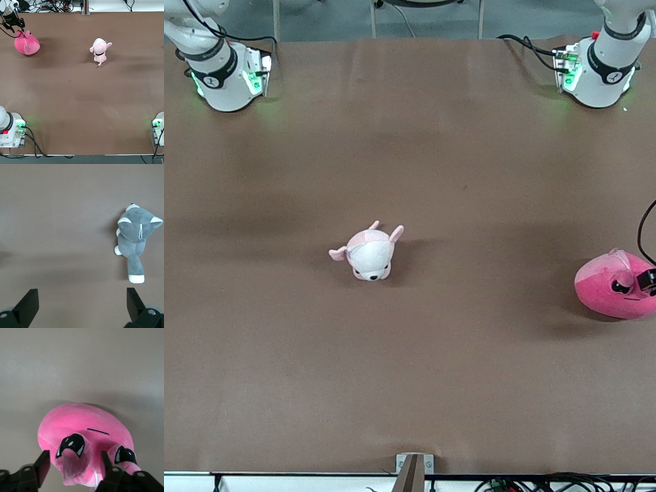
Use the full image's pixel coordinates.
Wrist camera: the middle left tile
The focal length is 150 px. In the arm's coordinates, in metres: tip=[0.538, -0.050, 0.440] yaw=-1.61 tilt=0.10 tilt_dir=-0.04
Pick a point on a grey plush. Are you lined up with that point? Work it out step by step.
Grey plush: pixel (138, 235)
Going straight down, the gripper lands at: (88, 248)
Offset right in the picture ≈ 0.158 m
Offset up in the picture ≈ 0.054 m
Picture right, in the arm's axes = (cos(yaw), sin(yaw)) = (cos(-1.61), sin(-1.61)) = (-0.039, -0.999)
Picture up, in the arm's axes = (-sin(yaw), cos(yaw)) = (0.999, -0.039)
Move = offset right · picture right + offset up · picture up = 0.158 · (-0.039, -0.999) + 0.054 · (0.999, -0.039) = (0.048, -0.160) m
Target = tip + move = (0.538, -0.050) + (0.048, -0.160) = (0.586, -0.210) m
Distance to move = √(0.048² + (-0.160)²) = 0.167 m
Lined up (within 0.02 m)? 0.167 ≥ 0.02, so no
